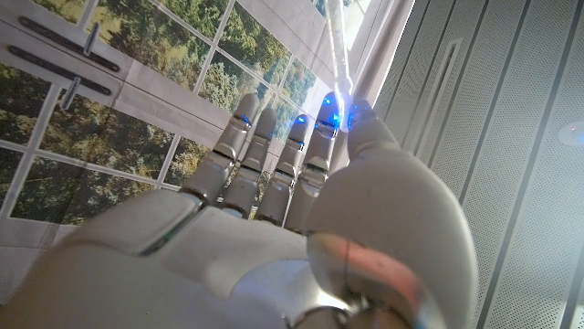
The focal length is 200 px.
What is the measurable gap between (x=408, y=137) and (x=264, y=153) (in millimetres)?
1482

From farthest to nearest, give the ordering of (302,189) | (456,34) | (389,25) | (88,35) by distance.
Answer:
(456,34), (389,25), (88,35), (302,189)

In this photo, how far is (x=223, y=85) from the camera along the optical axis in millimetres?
514

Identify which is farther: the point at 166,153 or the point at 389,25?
the point at 389,25

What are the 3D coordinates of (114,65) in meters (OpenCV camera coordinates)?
(-0.350, -0.190, 0.393)

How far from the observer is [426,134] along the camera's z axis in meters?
1.303

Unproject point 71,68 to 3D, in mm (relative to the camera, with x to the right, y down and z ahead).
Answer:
(-399, -169, 362)

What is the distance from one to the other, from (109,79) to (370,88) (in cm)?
77.4

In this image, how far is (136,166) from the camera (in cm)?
44.8

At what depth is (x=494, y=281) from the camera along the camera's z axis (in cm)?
89.9

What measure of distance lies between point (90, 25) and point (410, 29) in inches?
78.92

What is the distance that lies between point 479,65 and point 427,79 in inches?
10.75

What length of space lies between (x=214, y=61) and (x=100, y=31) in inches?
7.91

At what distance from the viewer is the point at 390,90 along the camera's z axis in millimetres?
1615

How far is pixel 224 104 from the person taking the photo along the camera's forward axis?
1.729ft

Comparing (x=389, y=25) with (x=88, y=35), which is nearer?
(x=88, y=35)

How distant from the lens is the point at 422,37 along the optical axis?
1.549 m

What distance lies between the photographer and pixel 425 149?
50.40 inches

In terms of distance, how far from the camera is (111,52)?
0.387m

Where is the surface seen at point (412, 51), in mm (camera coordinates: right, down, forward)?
(903, -859, 1573)

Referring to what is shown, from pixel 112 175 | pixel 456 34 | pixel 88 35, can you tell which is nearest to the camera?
pixel 88 35

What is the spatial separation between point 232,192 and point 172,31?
48.4 cm

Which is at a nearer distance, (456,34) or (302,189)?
(302,189)
